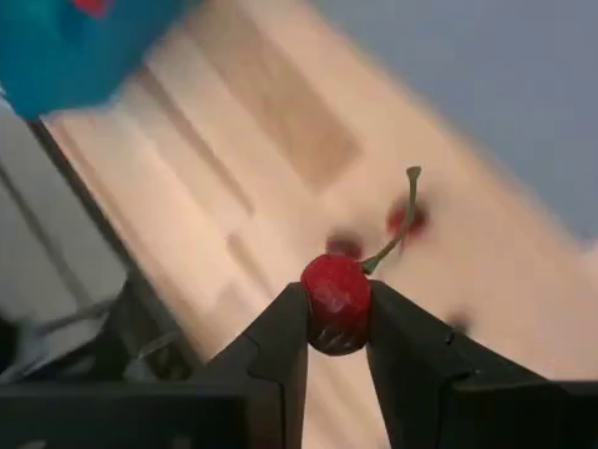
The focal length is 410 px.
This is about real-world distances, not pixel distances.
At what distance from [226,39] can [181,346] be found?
0.819 ft

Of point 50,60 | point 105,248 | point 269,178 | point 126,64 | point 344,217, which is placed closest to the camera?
point 344,217

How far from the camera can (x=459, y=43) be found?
214mm

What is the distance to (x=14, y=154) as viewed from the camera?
1.935 metres

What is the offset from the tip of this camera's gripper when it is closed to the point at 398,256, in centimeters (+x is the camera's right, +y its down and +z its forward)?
(5.2, 0.1, 14.4)

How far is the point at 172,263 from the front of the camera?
13.87 inches

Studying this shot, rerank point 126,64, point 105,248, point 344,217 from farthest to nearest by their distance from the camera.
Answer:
point 105,248
point 126,64
point 344,217

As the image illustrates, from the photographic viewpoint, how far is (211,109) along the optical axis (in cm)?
30.1

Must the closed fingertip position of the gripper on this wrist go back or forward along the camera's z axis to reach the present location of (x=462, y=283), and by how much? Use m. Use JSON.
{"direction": "forward", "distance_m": 0.128}

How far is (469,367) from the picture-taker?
61 mm

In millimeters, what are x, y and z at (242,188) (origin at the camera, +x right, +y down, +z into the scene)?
(-42, -26, 301)

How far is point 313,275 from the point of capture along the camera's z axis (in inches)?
3.96

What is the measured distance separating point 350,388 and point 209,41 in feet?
0.880

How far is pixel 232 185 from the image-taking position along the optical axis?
0.305m

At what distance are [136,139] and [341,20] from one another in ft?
0.662

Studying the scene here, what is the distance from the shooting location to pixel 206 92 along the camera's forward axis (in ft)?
0.986

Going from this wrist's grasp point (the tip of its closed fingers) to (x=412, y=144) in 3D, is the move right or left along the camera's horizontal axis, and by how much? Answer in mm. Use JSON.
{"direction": "right", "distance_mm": 56}

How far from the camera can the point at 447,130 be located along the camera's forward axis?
0.740ft

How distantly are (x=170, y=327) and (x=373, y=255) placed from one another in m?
0.204

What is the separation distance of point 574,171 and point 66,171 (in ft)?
1.389

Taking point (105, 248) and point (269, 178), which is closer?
point (269, 178)

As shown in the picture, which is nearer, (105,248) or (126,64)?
(126,64)

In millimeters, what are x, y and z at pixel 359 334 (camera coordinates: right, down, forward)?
(14, 26, 96)

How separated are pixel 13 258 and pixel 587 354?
100.02 inches

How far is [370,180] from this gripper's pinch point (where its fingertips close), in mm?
155

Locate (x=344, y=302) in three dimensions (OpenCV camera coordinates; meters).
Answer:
(0.011, 0.018, 0.095)
